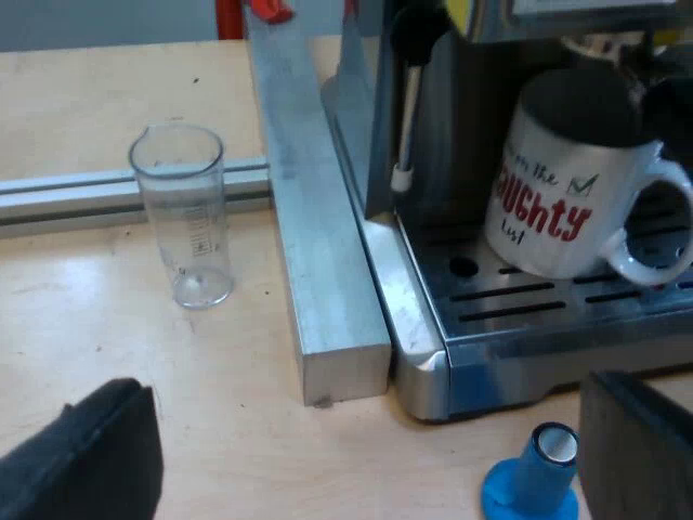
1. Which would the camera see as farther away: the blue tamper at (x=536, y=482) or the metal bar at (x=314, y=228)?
The metal bar is more distant.
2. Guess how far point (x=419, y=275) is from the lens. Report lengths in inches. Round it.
Point (x=419, y=275) sits about 16 inches away.
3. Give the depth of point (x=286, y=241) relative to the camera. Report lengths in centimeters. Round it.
Roughly 42 centimeters from the viewpoint.
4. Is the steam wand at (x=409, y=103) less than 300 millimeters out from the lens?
No
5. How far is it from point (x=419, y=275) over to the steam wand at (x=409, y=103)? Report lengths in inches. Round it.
4 inches
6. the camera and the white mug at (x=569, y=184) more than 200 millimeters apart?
Yes
